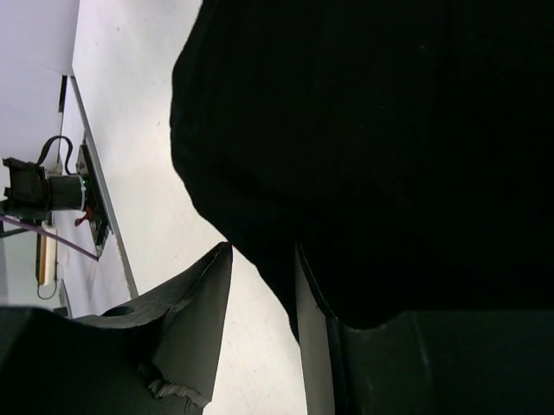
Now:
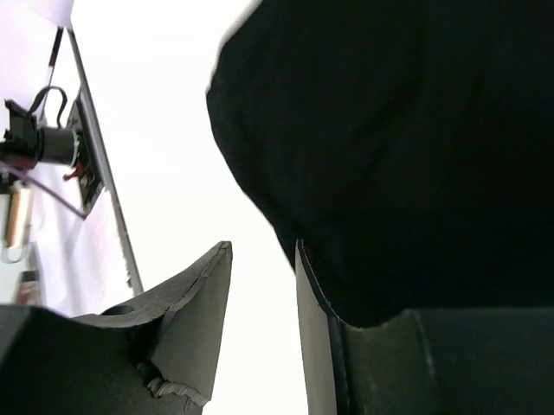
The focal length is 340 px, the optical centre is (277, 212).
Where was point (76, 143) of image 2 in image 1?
[83, 188]
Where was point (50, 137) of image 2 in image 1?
[58, 186]
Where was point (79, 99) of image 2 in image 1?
[84, 144]
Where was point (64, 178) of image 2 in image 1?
[76, 222]
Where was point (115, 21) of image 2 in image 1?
[105, 69]
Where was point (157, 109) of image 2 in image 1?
[145, 156]
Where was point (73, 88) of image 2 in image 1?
[77, 135]
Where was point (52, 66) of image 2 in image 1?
[61, 112]
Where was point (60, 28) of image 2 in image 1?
[64, 76]
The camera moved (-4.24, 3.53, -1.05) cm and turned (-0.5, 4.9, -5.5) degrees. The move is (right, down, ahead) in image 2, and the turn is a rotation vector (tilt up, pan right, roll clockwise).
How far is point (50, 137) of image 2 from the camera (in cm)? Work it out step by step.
Same point in image 1: (58, 186)
Lens distortion: small
Without the rotation = (58, 186) rotated by (0.5, -4.9, 5.5) degrees = (18, 158)
Parallax in x = 18 - 50 = -32 px
Pixels from centre = 18 - 277 = -259 px
Depth = (focal length · move right - pixels from centre · move ahead) / parallax = (340 · (-4.24) - (-259) · (-1.05)) / (-32) = (-1441.6 - 271.95) / (-32) = -1713.55 / (-32) = 53.5 cm
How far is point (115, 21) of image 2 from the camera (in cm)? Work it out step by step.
Same point in image 1: (105, 69)
Lens distortion: small
Without the rotation = (105, 69) rotated by (0.5, -4.9, 5.5) degrees = (82, 41)
Parallax in x = 82 - 115 = -33 px
Pixels from centre = 82 - 277 = -195 px
Depth = (focal length · move right - pixels from centre · move ahead) / parallax = (340 · (-4.24) - (-195) · (-1.05)) / (-33) = (-1441.6 - 204.75) / (-33) = -1646.35 / (-33) = 49.9 cm
